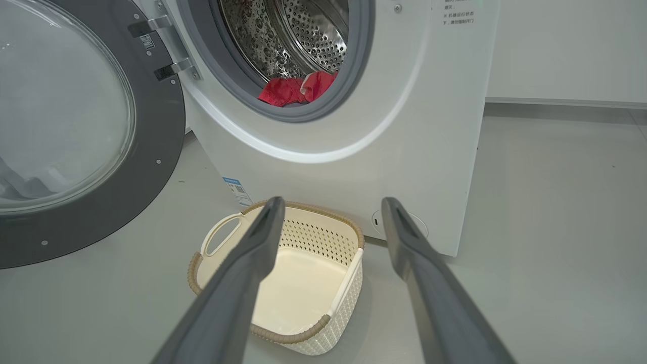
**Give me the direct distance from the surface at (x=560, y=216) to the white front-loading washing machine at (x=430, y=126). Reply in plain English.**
Between the surface at (x=560, y=216) and the white front-loading washing machine at (x=430, y=126), the distance is 36.7 centimetres.

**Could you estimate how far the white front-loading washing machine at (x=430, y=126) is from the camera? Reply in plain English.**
The white front-loading washing machine at (x=430, y=126) sits 28.0 centimetres from the camera.

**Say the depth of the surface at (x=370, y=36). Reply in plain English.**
The camera depth at the surface at (x=370, y=36) is 26.2 centimetres.

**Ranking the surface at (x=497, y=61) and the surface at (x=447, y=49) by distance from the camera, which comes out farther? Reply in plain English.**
Between the surface at (x=497, y=61) and the surface at (x=447, y=49), the more distant from the lens is the surface at (x=497, y=61).

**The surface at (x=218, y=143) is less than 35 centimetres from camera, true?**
No

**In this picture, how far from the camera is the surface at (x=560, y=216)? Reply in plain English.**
Looking through the camera, the surface at (x=560, y=216) is about 43.3 centimetres away.

